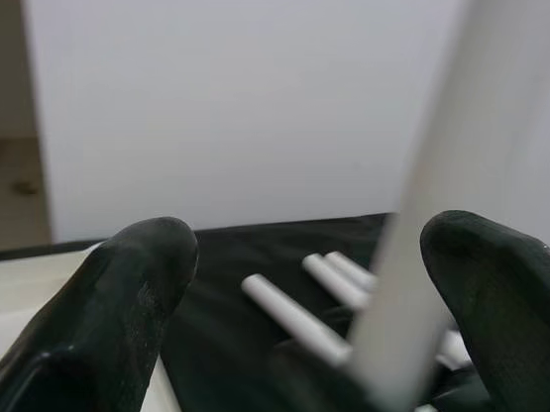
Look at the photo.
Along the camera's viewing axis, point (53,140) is 49.0 cm out.
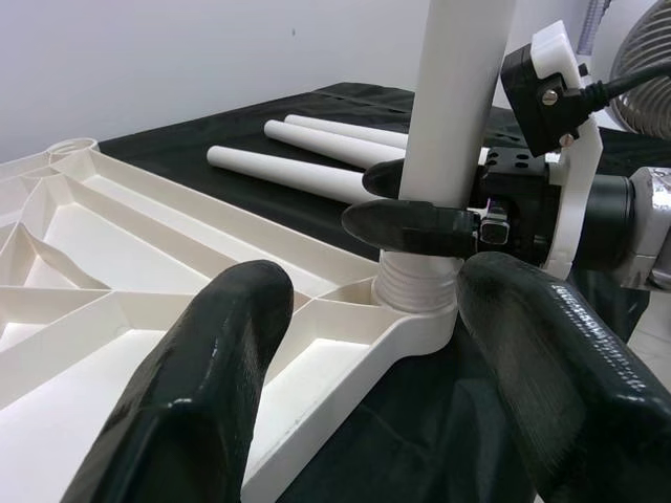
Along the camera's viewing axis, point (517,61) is 16.9 cm out.
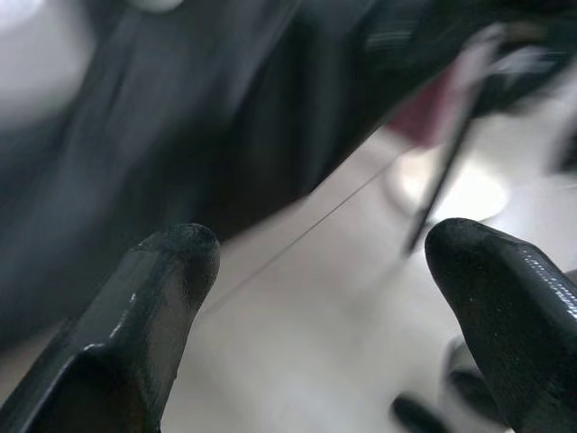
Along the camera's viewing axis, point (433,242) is 9.9 cm out.
